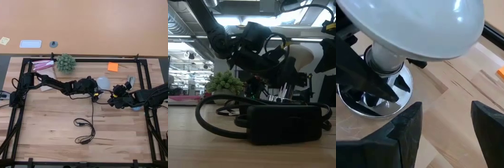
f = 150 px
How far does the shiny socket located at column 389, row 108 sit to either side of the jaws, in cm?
Left: 7.6 centimeters.
